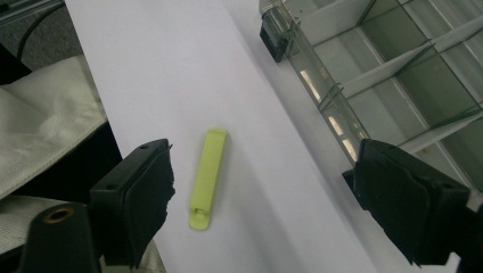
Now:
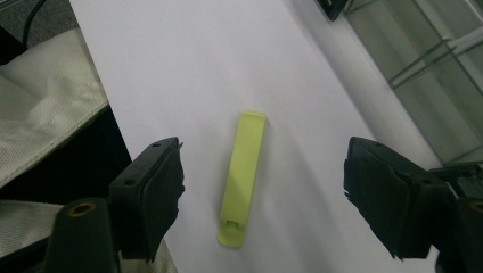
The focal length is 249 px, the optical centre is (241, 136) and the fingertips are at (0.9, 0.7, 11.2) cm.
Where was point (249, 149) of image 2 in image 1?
[212, 156]
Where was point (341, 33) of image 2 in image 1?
[284, 71]
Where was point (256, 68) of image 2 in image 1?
[221, 96]
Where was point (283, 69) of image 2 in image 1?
[241, 97]
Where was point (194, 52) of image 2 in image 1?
[175, 82]
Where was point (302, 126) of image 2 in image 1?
[254, 140]
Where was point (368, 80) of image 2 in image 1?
[303, 106]
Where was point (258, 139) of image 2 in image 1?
[220, 149]
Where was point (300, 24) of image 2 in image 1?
[255, 63]
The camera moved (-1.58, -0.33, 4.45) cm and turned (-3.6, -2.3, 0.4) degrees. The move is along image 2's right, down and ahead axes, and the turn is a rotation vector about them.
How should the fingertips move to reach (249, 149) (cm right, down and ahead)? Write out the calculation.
Same point in image 1: (212, 156)
Lens distortion: small
Without the rotation = (212, 156) rotated by (3.6, 2.3, -0.4) degrees = (222, 140)
Disparity in x = 222 - 249 = -27 px
Pixels from centre = 222 - 241 = -19 px
Depth = (focal length · move right - pixels from centre · move ahead) / disparity = (249 · (-1.58) - (-19) · 4.45) / (-27) = (-393.42 - (-84.55)) / (-27) = -308.87 / (-27) = 11.4 cm
Right of the camera = (x - centre x) · depth / focal length = (249 - 241) · 11.4 / 249 = 0.4 cm
Down from the camera = (y - centre y) · depth / focal length = (149 - 136) · 11.4 / 249 = 0.6 cm
From the fingertips = (right, down, depth) - fingertips = (0.4, 0.6, 11.4) - (0.9, 0.7, 11.2) = (-0.5, -0.1, 0.2) cm
Between the fingers? yes
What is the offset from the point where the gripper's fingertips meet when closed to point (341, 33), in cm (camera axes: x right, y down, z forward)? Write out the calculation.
Same point in image 1: (284, 71)
Lens distortion: small
Without the rotation = (284, 71) rotated by (3.6, 2.3, -0.4) degrees = (295, 53)
Disparity in x = 295 - 341 = -46 px
Pixels from centre = 295 - 241 = 54 px
Depth = (focal length · move right - pixels from centre · move ahead) / disparity = (249 · (-1.58) - 54 · 4.45) / (-46) = (-393.42 - 240.3) / (-46) = -633.72 / (-46) = 13.8 cm
Right of the camera = (x - centre x) · depth / focal length = (341 - 241) · 13.8 / 249 = 5.5 cm
Down from the camera = (y - centre y) · depth / focal length = (33 - 136) · 13.8 / 249 = -5.7 cm
From the fingertips = (right, down, depth) - fingertips = (5.5, -5.7, 13.8) - (0.9, 0.7, 11.2) = (4.6, -6.4, 2.6) cm
Between the fingers? no
